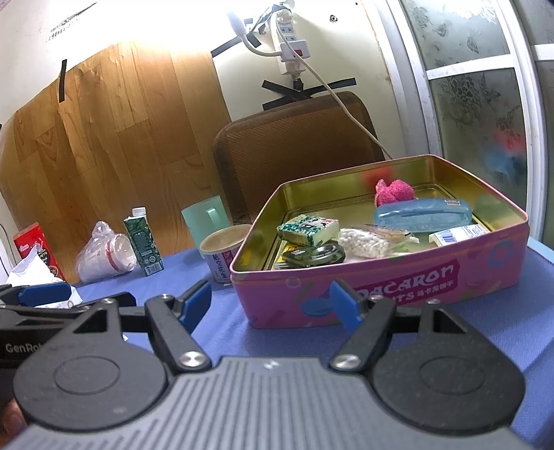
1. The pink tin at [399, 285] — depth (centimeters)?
19.4 centimeters.
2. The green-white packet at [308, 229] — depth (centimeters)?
34.4 centimeters.
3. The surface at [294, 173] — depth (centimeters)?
55.4 centimeters.
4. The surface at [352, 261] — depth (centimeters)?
27.1 centimeters.
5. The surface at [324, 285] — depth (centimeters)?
20.7 centimeters.
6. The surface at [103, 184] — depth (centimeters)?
54.0 centimeters.
